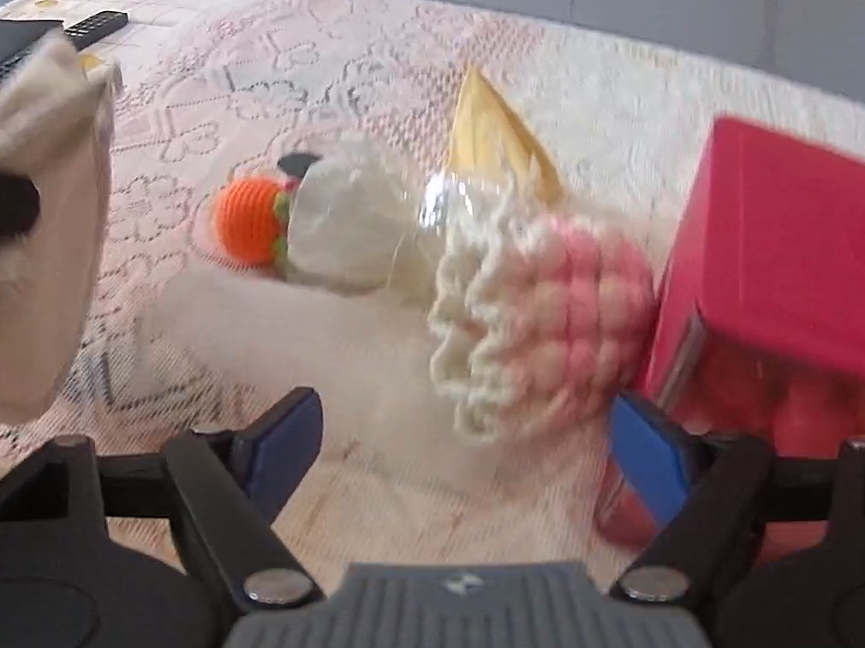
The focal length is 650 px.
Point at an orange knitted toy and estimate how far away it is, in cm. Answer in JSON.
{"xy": [247, 214], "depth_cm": 29.1}
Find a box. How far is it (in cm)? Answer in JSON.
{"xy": [832, 299], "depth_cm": 15.2}
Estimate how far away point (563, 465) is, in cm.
24.0
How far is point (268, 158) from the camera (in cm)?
38.2
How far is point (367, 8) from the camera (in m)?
0.590
